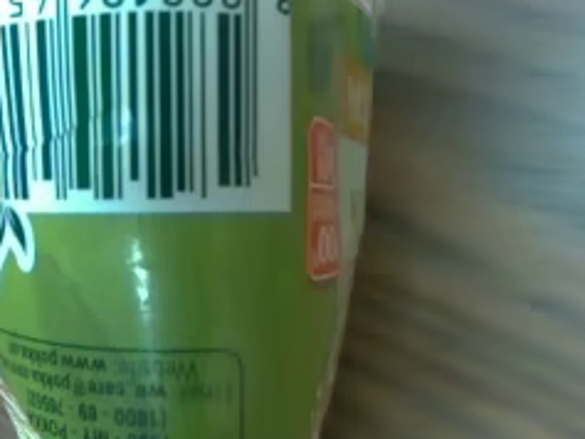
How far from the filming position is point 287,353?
3.08 inches

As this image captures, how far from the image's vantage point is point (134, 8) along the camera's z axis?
7.3 centimetres

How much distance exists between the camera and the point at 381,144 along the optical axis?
0.125 meters

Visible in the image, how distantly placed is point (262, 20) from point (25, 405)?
0.045 m

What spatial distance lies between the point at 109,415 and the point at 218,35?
3.7 centimetres

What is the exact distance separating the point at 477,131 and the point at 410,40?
0.055 feet

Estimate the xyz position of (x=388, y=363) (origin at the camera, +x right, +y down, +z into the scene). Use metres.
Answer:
(0.015, 0.023, 0.126)

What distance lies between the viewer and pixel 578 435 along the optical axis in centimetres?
12.2

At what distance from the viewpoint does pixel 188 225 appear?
7.4 centimetres

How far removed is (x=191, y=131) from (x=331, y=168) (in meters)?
0.019

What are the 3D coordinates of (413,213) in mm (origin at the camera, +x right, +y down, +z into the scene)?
(18, -1, 125)

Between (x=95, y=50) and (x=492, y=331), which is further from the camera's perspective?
(x=492, y=331)

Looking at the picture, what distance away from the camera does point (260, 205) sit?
0.252ft

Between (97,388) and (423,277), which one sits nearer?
(97,388)

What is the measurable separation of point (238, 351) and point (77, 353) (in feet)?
0.050

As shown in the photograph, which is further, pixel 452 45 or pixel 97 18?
pixel 452 45

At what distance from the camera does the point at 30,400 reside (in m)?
0.078

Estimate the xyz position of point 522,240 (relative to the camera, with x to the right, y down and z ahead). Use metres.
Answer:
(0.033, 0.003, 0.122)

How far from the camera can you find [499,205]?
0.123 m

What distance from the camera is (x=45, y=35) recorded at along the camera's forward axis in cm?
7.4
